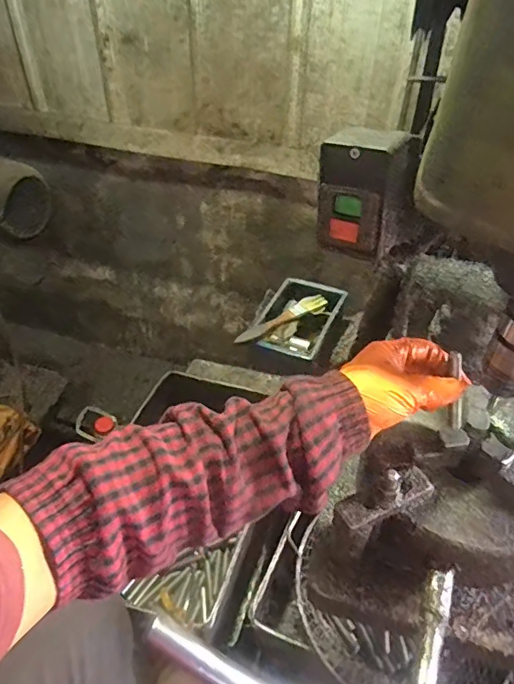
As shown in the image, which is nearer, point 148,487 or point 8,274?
point 148,487

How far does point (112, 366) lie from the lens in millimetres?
2143

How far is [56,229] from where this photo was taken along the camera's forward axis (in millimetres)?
1791

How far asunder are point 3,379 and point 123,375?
0.764 m

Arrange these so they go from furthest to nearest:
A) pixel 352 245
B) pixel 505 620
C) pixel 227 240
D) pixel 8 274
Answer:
1. pixel 8 274
2. pixel 227 240
3. pixel 505 620
4. pixel 352 245

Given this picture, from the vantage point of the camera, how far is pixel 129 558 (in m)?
0.364

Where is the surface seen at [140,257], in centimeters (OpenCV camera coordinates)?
(-42.3, -30.8, 183.0)

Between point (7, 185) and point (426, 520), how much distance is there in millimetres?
1072

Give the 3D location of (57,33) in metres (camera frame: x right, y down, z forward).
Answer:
(-0.522, -0.807, 1.318)

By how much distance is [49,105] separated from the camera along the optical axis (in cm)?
150.8

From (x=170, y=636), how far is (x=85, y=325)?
1.880 m

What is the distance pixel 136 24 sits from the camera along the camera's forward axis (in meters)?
1.233

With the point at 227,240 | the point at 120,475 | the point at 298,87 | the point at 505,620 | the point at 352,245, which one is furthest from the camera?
the point at 227,240

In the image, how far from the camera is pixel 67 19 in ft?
4.036

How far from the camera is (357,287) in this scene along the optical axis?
1.624m

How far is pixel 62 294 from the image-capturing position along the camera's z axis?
200.3 centimetres

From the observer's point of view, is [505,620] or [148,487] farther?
[505,620]

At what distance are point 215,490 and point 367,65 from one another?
1019mm

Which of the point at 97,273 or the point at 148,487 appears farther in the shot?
the point at 97,273

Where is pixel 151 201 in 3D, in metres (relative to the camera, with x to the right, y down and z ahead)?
(-0.342, -0.456, 1.632)

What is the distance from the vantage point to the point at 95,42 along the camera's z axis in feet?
4.181

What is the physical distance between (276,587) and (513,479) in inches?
22.03

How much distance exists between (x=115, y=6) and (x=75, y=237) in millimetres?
805
